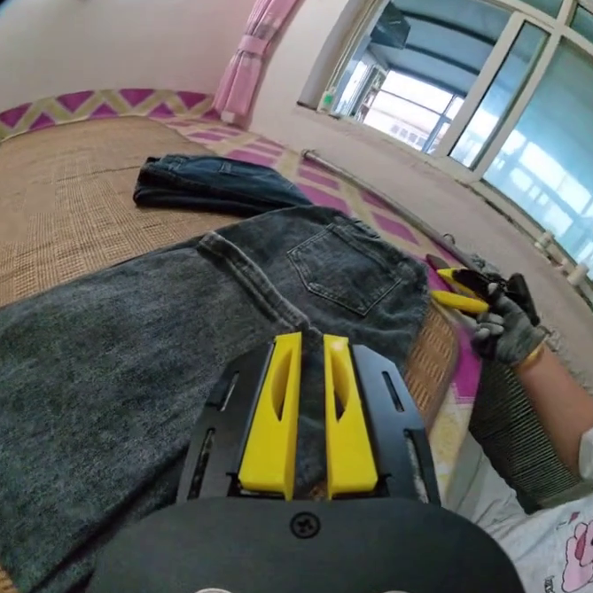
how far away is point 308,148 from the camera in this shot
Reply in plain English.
About 1.61 m.

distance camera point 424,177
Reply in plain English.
1.21 m or so.

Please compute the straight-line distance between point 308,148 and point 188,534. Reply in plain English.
Just about 1.92 m.

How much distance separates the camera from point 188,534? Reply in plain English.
Roughly 0.04 m from the viewpoint.

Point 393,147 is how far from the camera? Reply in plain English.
The depth is 1.28 m.

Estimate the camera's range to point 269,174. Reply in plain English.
About 0.72 m.

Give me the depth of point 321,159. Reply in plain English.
It's roughly 1.51 m from the lens.

